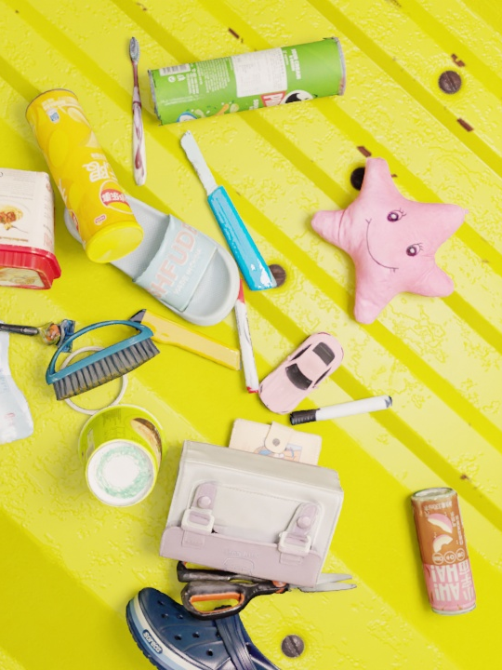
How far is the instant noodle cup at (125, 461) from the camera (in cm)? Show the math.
Opposite edges: (120, 404), (120, 507)
Actual size across the line of sight ~ 12.2 cm
Size in the image = 507 - 404 = 103 px
Focal length ~ 850 px
Distance from the camera = focal length * actual size / size in the image = 850 * 12.2 / 103 = 100.7 cm
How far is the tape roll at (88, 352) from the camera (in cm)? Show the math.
Opposite edges: (91, 345), (91, 416)
Actual size across the line of sight ~ 8.9 cm
Size in the image = 416 - 345 = 71 px
Distance from the camera = focal length * actual size / size in the image = 850 * 8.9 / 71 = 106.5 cm
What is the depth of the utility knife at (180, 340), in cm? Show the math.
Opposite edges: (131, 318), (240, 364)
Actual size across the line of sight ~ 15.0 cm
Size in the image = sqrt((240 - 131)**2 + (364 - 318)**2) = 118 px
Distance from the camera = focal length * actual size / size in the image = 850 * 15.0 / 118 = 108.1 cm
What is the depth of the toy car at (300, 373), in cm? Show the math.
Opposite edges: (265, 406), (336, 338)
Actual size across the line of sight ~ 12.3 cm
Size in the image = sqrt((336 - 265)**2 + (406 - 338)**2) = 98 px
Distance from the camera = focal length * actual size / size in the image = 850 * 12.3 / 98 = 106.7 cm
